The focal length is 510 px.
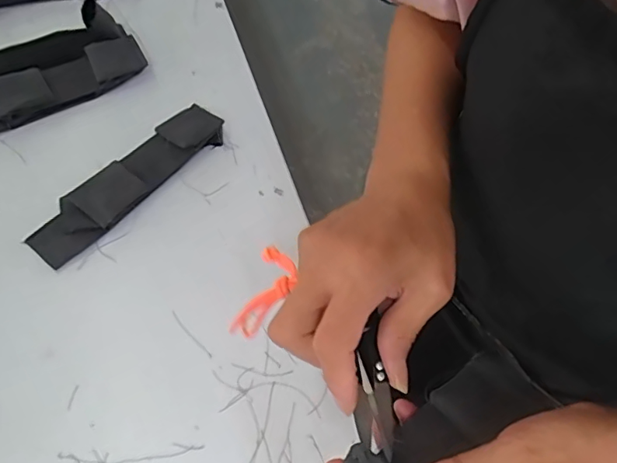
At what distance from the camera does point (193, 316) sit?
0.407 meters

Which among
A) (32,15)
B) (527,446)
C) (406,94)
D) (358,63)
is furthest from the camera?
(358,63)

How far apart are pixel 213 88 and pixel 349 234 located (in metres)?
0.335

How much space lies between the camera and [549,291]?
278 mm

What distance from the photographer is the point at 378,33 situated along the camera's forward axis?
160.8 cm

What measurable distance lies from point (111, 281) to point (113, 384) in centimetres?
8.4

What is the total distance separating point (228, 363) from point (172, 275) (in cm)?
9.0

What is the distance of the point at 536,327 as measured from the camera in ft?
1.051

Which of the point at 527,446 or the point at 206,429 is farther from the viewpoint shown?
the point at 206,429

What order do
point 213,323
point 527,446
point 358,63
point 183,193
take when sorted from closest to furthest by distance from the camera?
point 527,446 < point 213,323 < point 183,193 < point 358,63

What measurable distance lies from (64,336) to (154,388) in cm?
8.4

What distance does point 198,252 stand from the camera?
43.6cm

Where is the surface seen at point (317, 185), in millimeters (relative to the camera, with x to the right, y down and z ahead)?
(24, -127, 1389)

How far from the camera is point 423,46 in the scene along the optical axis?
0.331 metres

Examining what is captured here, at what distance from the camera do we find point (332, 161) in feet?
4.732

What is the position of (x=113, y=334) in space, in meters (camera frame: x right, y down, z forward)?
(-0.152, 0.081, 0.397)

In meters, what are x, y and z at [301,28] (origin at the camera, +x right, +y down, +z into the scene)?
(-0.021, -0.645, 1.608)

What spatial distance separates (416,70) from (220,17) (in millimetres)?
340

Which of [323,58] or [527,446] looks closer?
[527,446]

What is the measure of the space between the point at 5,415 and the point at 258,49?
1278 millimetres

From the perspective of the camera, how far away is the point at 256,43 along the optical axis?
1.456 meters

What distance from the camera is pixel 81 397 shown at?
0.372m
